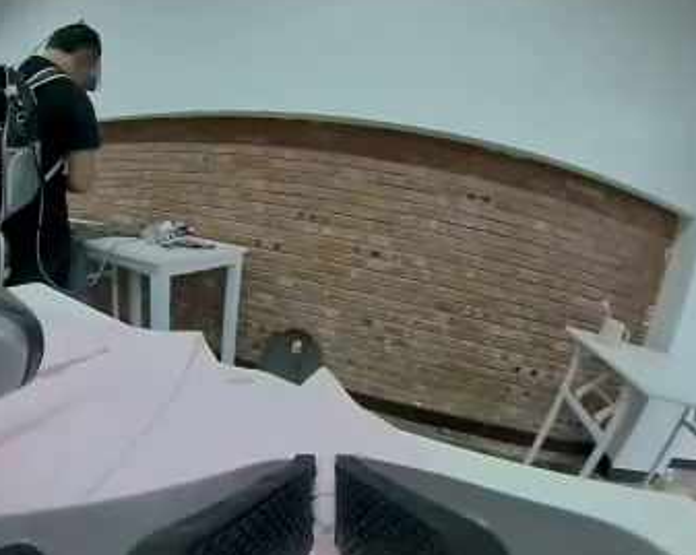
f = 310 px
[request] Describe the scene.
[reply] A gripper's dark fingers point out over a pale pinkish-white surface that looks like cloth. Beyond it, a person in dark clothes with a backpack stands by a white table on the left, and another white table holds a light-coloured mug on the right. Exposed brick covers the lower part of the wall behind them, with a plain pale wall above.
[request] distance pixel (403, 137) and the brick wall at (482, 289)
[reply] It's about 0.80 m.
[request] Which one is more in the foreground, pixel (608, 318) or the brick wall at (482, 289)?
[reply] Pixel (608, 318).
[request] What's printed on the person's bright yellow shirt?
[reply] The person's shirt is black, not yellow, and no print can be seen on it.
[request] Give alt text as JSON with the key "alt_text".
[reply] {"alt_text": "Wide-angle view from a gripper over a pale cloth-like surface, with a brick wall, two white tables and a person wearing a backpack."}
